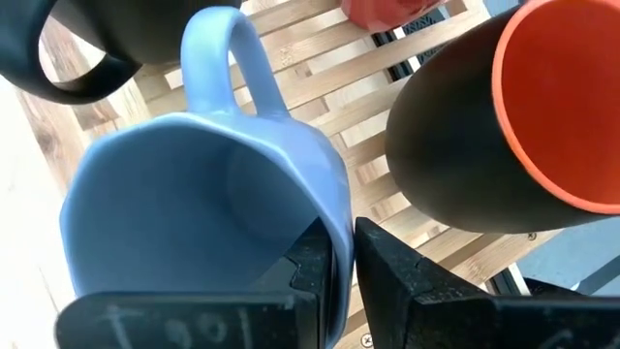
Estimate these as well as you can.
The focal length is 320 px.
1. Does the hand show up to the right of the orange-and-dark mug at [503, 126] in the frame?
No.
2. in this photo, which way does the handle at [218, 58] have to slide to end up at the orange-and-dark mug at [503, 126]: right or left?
Right.
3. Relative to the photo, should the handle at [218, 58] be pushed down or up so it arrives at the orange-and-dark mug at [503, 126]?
Down.
